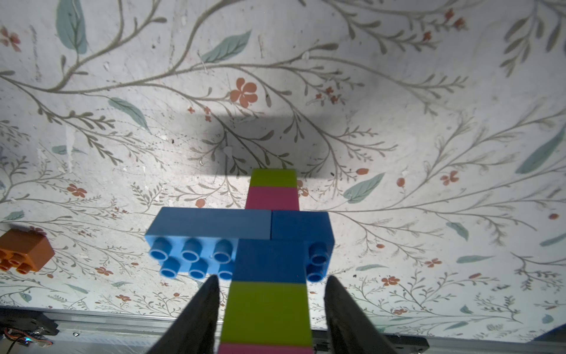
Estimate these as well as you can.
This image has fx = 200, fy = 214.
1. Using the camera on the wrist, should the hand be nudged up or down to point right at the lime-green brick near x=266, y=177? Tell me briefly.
Shift up.
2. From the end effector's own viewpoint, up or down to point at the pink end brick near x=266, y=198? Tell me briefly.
Should be up.
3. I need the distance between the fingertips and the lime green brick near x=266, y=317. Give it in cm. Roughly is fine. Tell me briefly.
Roughly 2 cm.
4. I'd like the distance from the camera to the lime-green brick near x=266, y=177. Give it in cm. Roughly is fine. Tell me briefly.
14 cm or so.
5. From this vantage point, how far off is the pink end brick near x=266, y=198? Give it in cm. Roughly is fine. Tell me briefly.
Depth: 12 cm.
